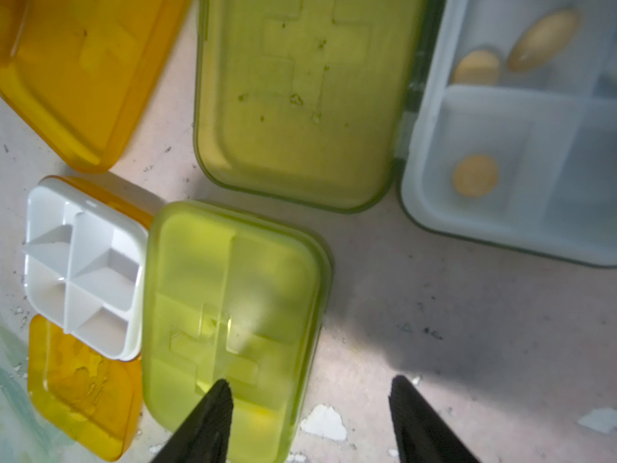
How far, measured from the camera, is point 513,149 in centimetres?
7.9

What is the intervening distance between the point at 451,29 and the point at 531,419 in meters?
0.125

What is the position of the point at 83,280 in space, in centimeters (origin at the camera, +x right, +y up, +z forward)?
(-10.4, -2.1, 11.7)

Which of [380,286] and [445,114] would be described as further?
[380,286]

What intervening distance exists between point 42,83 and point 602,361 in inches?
9.59

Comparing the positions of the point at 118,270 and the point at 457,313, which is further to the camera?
the point at 118,270

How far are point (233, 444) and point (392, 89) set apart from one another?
0.456 ft

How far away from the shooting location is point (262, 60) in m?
0.094

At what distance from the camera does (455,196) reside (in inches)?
3.24

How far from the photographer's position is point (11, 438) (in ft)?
0.607

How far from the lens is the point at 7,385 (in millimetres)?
174

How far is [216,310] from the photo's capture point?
0.312 ft

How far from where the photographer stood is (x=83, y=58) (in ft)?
0.360

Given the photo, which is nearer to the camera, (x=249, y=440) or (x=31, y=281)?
(x=249, y=440)

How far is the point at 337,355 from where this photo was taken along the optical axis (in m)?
0.109

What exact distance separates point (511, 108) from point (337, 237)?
63mm

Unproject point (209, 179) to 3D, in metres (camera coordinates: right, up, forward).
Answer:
(-0.042, 0.020, 0.109)
